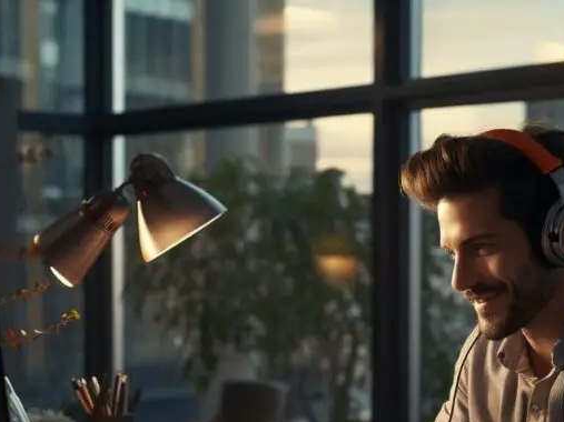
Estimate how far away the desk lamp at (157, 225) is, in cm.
256.1
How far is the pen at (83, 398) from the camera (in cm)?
302.5
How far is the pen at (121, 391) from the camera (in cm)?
298.6
